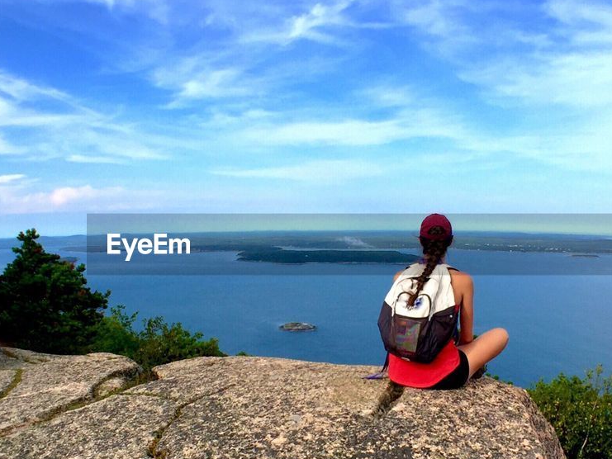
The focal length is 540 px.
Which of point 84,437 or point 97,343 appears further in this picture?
point 97,343

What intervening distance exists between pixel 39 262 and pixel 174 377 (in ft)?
36.0

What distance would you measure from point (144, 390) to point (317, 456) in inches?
102

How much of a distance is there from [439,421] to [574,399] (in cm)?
1464

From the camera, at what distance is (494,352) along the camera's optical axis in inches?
218

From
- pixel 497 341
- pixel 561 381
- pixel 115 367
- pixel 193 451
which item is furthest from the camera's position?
pixel 561 381

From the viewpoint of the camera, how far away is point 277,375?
20.3 ft

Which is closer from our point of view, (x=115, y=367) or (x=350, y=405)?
(x=350, y=405)

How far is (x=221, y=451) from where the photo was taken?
14.1 ft

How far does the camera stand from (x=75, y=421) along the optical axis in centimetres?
517

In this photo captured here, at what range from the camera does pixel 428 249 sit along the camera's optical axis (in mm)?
5216

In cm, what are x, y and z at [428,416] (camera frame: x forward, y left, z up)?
(482, -105, -163)

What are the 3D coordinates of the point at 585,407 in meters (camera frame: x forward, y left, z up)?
(16.35, -7.89, -5.11)

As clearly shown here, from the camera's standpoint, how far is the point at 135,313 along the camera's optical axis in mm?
24062

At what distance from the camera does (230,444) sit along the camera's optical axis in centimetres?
440

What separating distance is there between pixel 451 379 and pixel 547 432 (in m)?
0.98

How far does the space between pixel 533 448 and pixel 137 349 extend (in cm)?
1458

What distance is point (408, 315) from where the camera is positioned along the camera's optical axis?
499 cm

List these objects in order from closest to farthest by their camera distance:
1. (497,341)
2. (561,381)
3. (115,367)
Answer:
(497,341) → (115,367) → (561,381)

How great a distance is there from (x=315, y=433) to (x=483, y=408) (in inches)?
62.3

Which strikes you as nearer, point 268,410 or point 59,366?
point 268,410

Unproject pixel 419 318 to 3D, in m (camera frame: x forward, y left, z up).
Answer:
(4.95, -1.00, -0.80)

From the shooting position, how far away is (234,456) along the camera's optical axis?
4212mm
